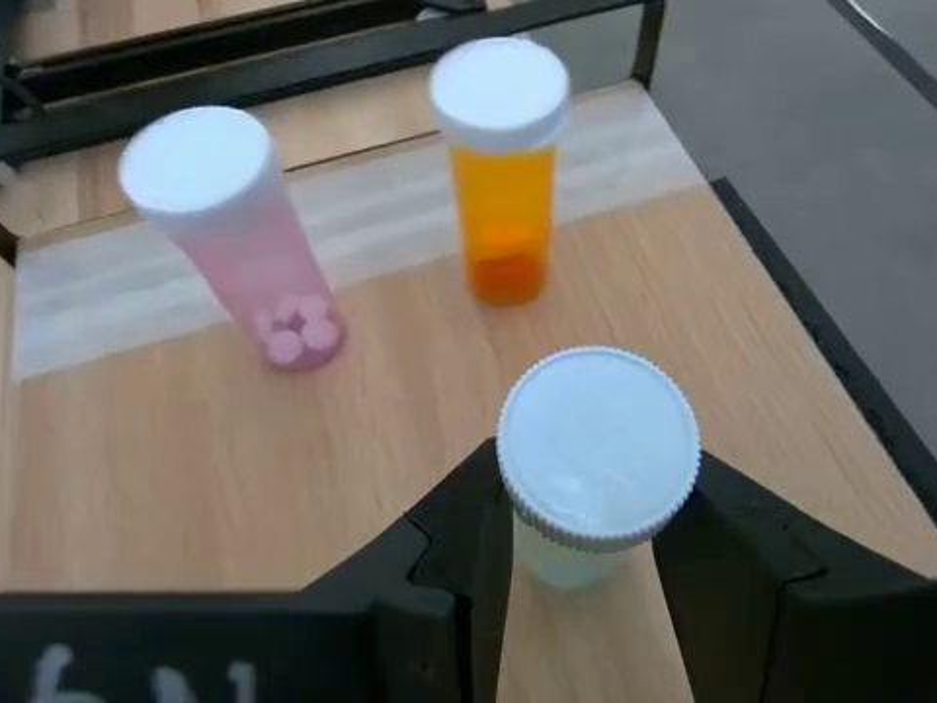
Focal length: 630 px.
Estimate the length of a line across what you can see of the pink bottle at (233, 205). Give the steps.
Physical span ≈ 6.2 cm
Endpoints: (159, 120), (344, 334)
Apparent span = √((344 - 159)² + (334 - 120)²) = 283 px
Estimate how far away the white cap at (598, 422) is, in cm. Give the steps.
Physical span ≈ 2.8 cm
Endpoints: (598, 348), (598, 551)
Apparent span = 551 - 348 = 203 px
Distance = focal length · physical span / apparent span = 630 · 2.8 / 203 = 8.7 cm
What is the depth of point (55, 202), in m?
0.384
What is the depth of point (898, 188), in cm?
140.7
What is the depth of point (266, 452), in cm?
14.6
